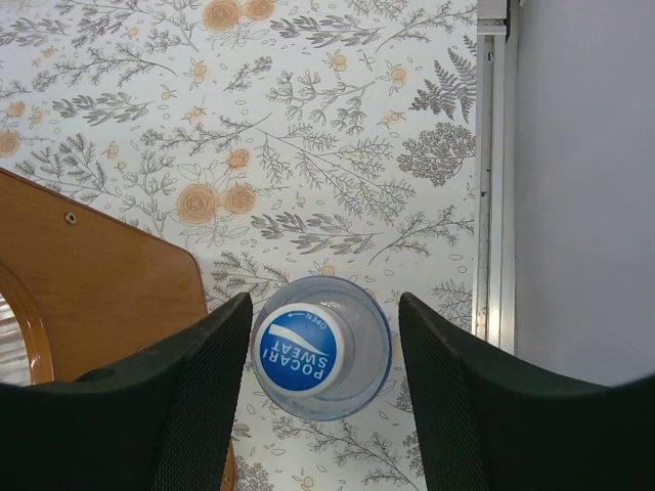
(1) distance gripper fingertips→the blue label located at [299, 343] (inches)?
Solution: 1.1
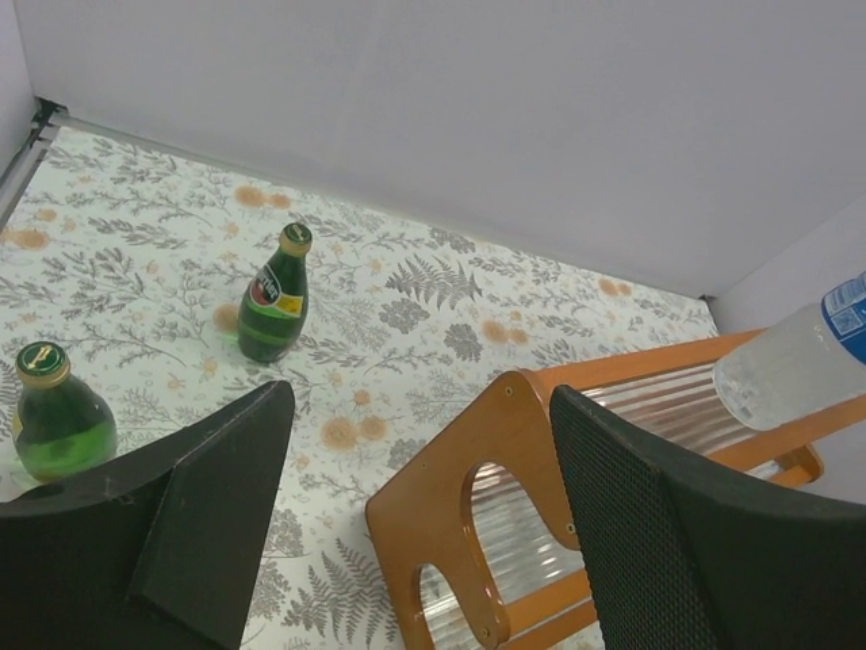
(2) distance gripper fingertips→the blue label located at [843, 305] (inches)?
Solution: 13.1
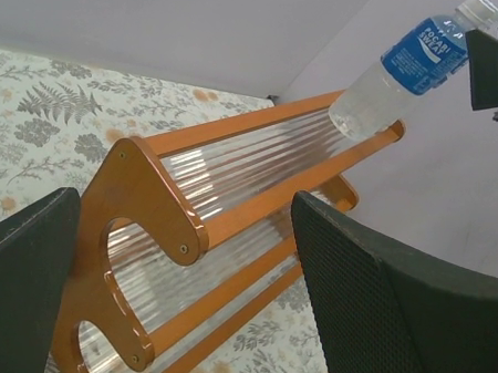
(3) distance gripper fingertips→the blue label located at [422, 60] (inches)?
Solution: 17.5
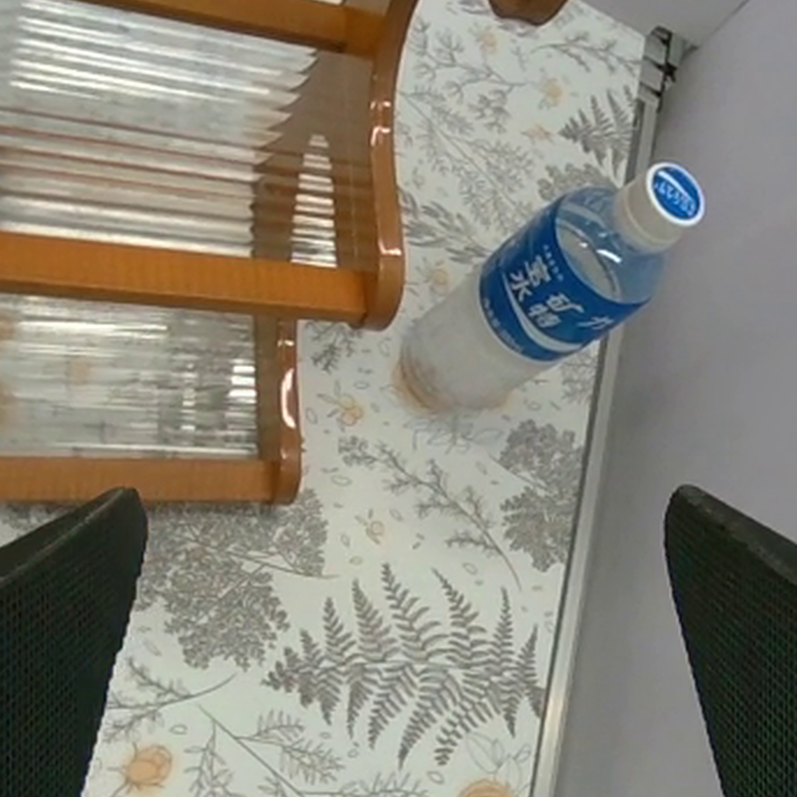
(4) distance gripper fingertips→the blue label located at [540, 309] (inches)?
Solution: 10.8
